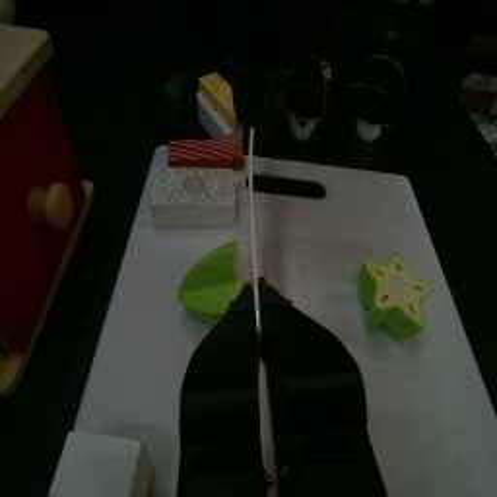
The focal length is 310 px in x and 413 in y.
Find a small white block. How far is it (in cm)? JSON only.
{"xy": [179, 195], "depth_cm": 27.9}
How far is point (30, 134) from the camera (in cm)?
20.5
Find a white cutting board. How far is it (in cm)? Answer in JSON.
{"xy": [433, 424], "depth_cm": 21.2}
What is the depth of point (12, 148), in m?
0.190
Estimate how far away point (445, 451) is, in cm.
20.3
